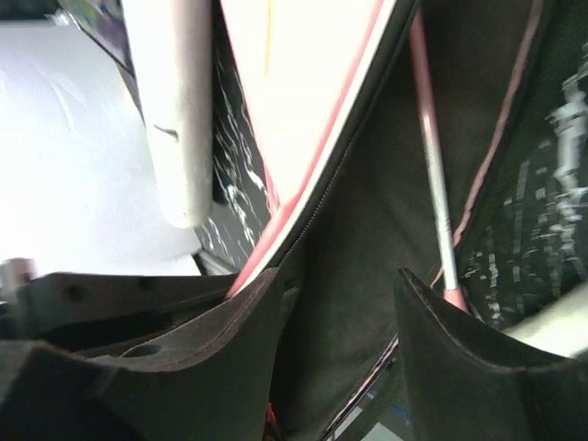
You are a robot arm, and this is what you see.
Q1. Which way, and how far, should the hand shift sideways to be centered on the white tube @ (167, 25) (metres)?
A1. 0.126 m left.

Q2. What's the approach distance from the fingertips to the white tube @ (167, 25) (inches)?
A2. 8.4 in.

